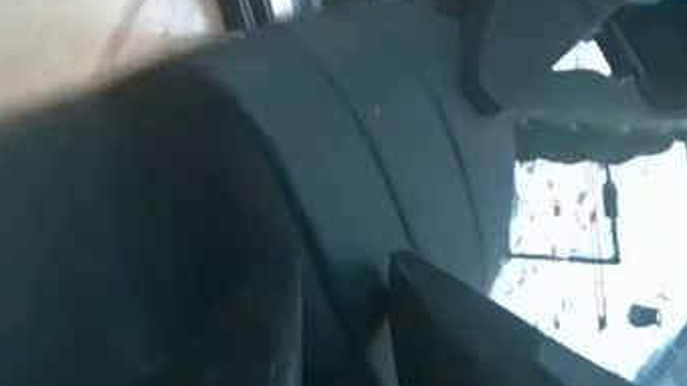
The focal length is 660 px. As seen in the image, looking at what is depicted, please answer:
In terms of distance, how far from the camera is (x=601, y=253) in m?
3.486

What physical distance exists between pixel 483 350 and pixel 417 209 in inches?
1.99

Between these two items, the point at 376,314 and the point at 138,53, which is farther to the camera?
the point at 138,53

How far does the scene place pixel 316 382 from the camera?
103 mm

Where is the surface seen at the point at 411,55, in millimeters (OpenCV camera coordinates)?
(13, -28, 136)

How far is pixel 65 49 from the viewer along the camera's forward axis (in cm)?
33.7

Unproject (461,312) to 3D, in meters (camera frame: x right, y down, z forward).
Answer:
(0.014, 0.015, 0.083)

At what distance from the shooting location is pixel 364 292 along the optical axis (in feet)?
0.353

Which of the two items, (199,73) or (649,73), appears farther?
(649,73)

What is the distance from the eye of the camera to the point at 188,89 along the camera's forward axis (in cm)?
10.4

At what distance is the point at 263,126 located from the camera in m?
0.103

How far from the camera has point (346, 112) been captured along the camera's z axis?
11.7 cm

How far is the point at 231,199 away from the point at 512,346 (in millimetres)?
49

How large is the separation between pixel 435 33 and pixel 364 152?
0.042 meters

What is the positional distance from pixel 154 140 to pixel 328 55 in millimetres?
36

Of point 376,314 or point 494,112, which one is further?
point 494,112

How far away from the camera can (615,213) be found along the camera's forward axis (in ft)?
11.499

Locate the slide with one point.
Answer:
[87, 257]
